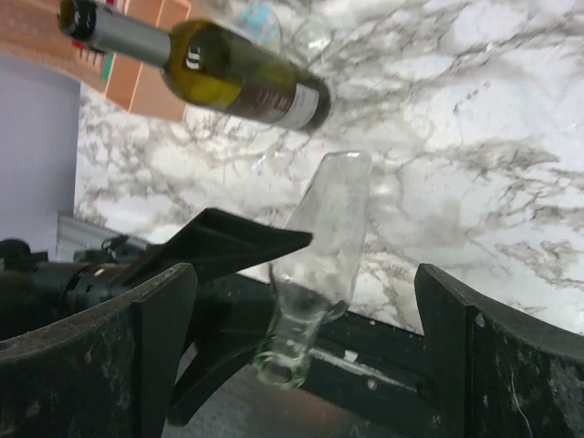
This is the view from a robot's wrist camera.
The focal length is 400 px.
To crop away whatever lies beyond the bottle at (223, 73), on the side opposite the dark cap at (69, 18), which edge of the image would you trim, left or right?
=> Right
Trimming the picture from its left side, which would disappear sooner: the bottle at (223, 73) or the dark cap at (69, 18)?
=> The dark cap
